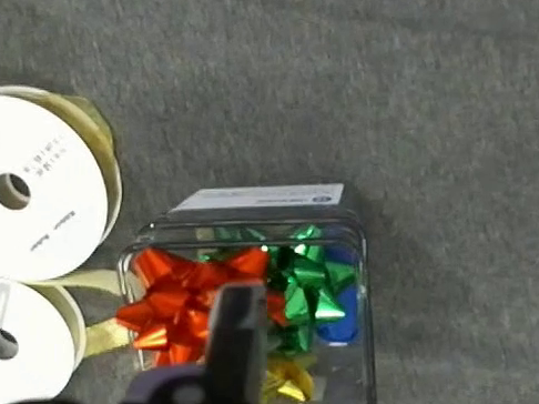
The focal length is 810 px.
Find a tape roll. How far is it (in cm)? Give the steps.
Position in the image: (14, 160)
Edges: (18, 87), (18, 279)
Apparent span = 279 − 87 = 192 px
Actual span ≈ 10.4 cm
Distance = focal length × actual span ÷ apparent span = 810 × 10.4 ÷ 192 = 43.9 cm
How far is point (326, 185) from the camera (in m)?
0.412
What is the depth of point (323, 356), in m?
0.368
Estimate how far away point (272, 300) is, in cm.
35.0
